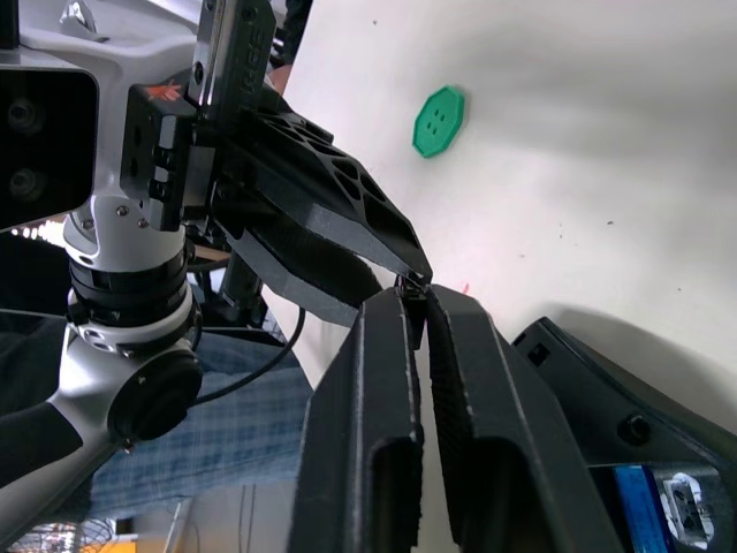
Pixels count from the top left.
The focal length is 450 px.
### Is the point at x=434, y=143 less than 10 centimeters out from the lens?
no

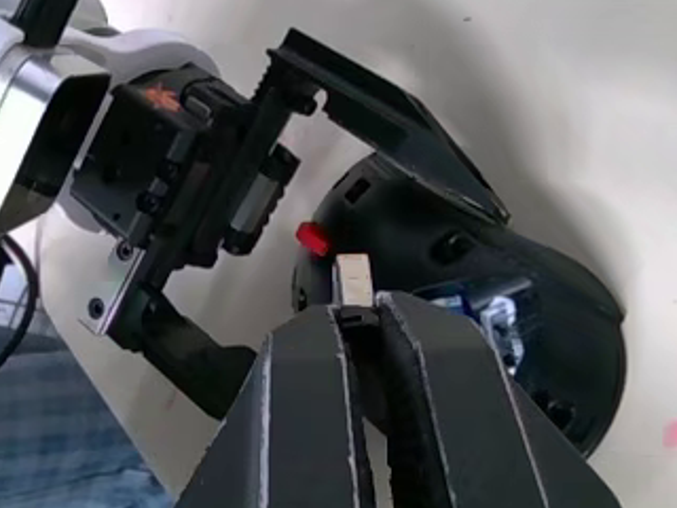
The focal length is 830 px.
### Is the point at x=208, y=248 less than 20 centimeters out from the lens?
no

